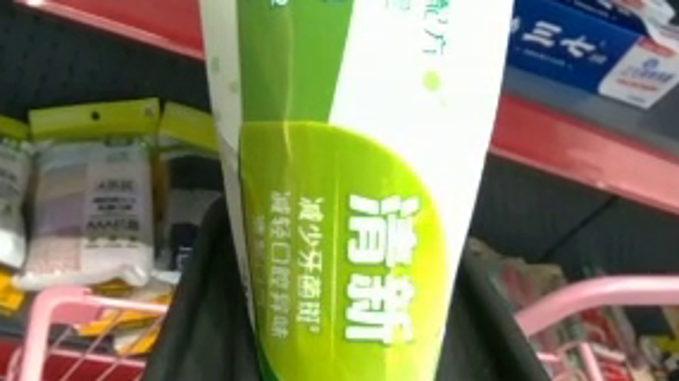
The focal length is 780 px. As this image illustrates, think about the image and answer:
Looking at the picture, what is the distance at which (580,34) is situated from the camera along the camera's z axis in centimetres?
57.3

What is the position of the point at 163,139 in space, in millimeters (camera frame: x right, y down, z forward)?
(-189, -52, 820)

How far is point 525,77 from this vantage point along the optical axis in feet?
1.891

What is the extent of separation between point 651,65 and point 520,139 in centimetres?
13.3

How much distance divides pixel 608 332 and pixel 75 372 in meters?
0.778

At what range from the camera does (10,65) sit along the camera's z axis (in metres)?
0.805

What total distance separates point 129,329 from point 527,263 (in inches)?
24.64

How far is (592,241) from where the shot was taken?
113.5 cm

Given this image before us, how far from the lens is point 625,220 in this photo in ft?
3.657

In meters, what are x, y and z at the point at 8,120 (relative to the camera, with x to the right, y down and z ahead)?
(-0.358, -0.075, 0.818)

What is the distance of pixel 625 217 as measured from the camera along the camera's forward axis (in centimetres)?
111.1

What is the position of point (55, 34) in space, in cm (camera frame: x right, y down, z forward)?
(-29.2, -15.9, 78.8)

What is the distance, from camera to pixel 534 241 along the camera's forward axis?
3.663ft

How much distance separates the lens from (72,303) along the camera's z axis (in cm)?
48.4

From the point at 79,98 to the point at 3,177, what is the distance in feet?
0.448

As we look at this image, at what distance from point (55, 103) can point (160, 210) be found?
0.193 meters

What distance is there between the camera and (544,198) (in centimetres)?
105.9
